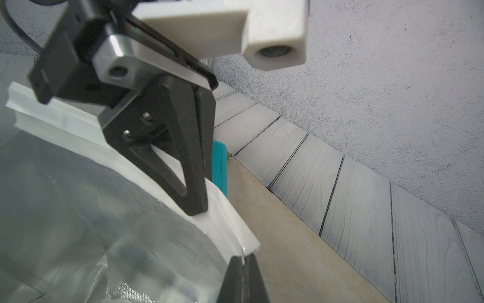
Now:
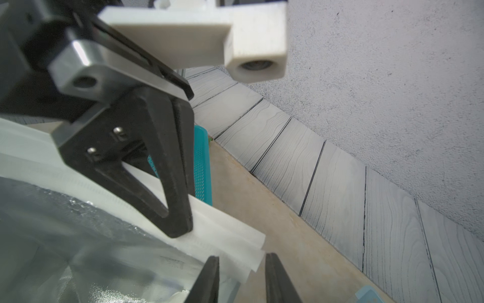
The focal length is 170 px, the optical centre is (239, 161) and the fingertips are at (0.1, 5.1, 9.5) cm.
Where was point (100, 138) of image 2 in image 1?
[133, 122]
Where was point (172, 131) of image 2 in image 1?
[192, 117]
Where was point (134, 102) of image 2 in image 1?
[159, 90]
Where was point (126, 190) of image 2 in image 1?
[153, 169]
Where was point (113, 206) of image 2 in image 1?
[144, 182]
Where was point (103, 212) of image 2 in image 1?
[137, 187]
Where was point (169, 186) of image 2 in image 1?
[187, 168]
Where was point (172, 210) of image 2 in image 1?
[190, 191]
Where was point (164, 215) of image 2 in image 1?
[183, 194]
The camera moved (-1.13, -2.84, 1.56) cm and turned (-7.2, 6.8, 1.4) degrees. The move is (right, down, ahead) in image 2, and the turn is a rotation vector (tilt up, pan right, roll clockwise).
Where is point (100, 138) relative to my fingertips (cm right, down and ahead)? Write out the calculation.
Same point in image 1: (133, 122)
Lens distortion: small
Without the rotation = (133, 122) rotated by (7.2, -6.8, -1.4) degrees = (96, 97)
Shift in y = 97 − 138 = -41 px
Pixels from centre = 97 − 161 = -64 px
Depth = (focal length × move down − pixels from centre × move ahead) ÷ shift = (170 × (-2.84) − (-64) × 1.56) ÷ (-41) = (-482.8 − (-99.84)) ÷ (-41) = -382.96 ÷ (-41) = 9.3 cm
Right of the camera = (x − centre x) × depth ÷ focal length = (100 − 239) × 9.3 ÷ 170 = -7.6 cm
Down from the camera = (y − centre y) × depth ÷ focal length = (138 − 161) × 9.3 ÷ 170 = -1.3 cm
From the fingertips = (right, down, depth) − fingertips = (-7.6, -1.3, 9.3) − (0.1, 5.1, 9.5) = (-7.7, -6.4, -0.2) cm
Between the fingers? no
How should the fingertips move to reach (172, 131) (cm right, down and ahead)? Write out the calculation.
Same point in image 1: (192, 117)
Lens distortion: small
Without the rotation = (192, 117) rotated by (7.2, -6.8, -1.4) degrees = (165, 92)
Shift in y = 92 − 131 = -39 px
Pixels from centre = 92 − 161 = -69 px
Depth = (focal length × move down − pixels from centre × move ahead) ÷ shift = (170 × (-2.84) − (-69) × 1.56) ÷ (-39) = (-482.8 − (-107.64)) ÷ (-39) = -375.16 ÷ (-39) = 9.6 cm
Right of the camera = (x − centre x) × depth ÷ focal length = (172 − 239) × 9.6 ÷ 170 = -3.8 cm
Down from the camera = (y − centre y) × depth ÷ focal length = (131 − 161) × 9.6 ÷ 170 = -1.7 cm
From the fingertips = (right, down, depth) − fingertips = (-3.8, -1.7, 9.6) − (0.1, 5.1, 9.5) = (-3.9, -6.8, 0.1) cm
Between the fingers? no
